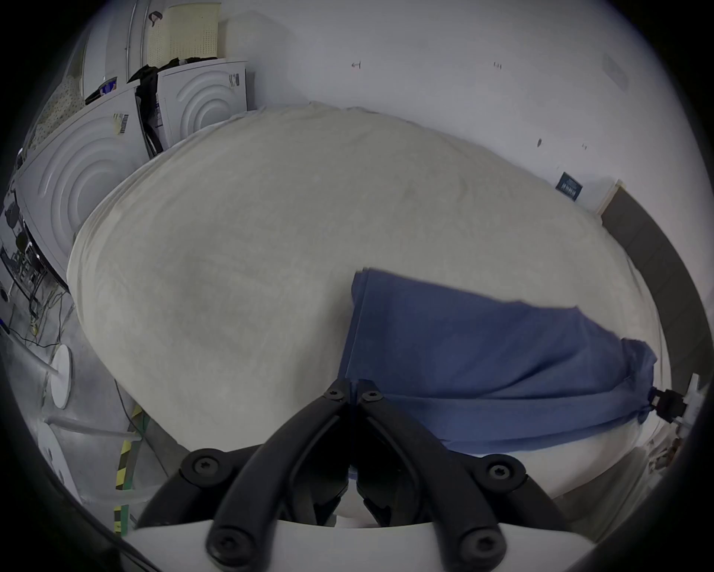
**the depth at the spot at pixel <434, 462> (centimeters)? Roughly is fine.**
approx. 4 centimeters

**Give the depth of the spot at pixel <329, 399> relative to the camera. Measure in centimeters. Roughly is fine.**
approx. 8 centimeters

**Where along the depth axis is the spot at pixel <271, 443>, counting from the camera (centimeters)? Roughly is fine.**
approx. 5 centimeters

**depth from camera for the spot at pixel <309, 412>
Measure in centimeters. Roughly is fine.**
approx. 7 centimeters

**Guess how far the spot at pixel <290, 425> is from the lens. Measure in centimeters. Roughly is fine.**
approx. 6 centimeters

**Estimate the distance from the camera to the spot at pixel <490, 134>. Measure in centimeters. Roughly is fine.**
approx. 69 centimeters

